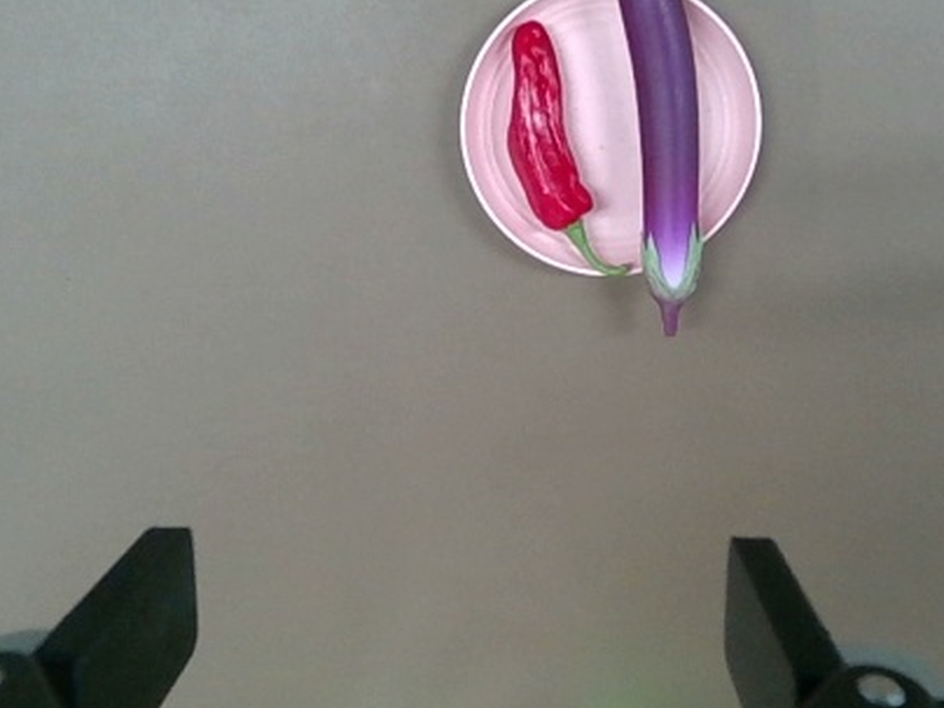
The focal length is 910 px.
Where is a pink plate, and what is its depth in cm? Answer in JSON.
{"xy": [575, 10], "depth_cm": 60.3}
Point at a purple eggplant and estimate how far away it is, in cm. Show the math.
Position in the image: (655, 17)
Endpoints: (640, 138), (698, 133)
Size in pixels = √((698 − 640)² + (138 − 133)²) = 58 px
Real size ≈ 3.6 cm
Depth = focal length × real size / size in pixels = 910 × 3.6 / 58 = 56.5 cm
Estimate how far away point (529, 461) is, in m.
0.671
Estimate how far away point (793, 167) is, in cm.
62.8
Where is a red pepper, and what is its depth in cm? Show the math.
Position in the image: (561, 202)
Endpoints: (512, 41), (584, 259)
Size in pixels = √((584 − 512)² + (259 − 41)²) = 230 px
Real size ≈ 15.2 cm
Depth = focal length × real size / size in pixels = 910 × 15.2 / 230 = 60.1 cm
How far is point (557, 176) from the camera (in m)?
0.596
